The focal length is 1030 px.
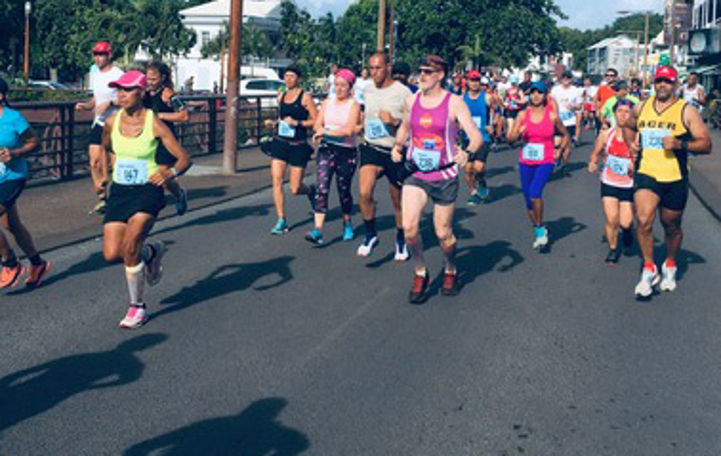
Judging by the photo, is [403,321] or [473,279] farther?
[473,279]

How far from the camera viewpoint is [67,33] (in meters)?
59.3

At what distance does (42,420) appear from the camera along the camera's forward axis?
5060 mm

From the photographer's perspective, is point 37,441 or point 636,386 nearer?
point 37,441

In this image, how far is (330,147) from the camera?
10.6 metres

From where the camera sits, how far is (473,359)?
6.39 meters

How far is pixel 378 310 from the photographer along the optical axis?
769 centimetres

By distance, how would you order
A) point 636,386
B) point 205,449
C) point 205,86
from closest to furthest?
point 205,449 < point 636,386 < point 205,86

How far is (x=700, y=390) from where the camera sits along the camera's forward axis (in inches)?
230

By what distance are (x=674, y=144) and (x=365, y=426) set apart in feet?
14.3

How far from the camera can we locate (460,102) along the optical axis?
7.98m

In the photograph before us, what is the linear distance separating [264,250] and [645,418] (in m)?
5.45

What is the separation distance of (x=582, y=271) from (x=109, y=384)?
16.9ft

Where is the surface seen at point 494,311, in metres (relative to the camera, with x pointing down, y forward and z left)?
(0.63, 7.77, -1.00)

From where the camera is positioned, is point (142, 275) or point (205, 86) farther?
point (205, 86)

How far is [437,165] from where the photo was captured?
8.03 m

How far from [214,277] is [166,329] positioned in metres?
1.82

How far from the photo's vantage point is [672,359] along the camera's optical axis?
6.49 m

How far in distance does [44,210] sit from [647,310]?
766 cm

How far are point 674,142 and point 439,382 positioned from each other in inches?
138

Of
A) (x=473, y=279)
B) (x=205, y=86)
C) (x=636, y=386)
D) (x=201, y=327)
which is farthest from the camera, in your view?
(x=205, y=86)

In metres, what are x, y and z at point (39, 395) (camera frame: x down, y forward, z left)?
(0.90, 5.45, 1.71)

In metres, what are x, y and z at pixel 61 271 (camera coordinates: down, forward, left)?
(0.39, 8.93, 2.62)
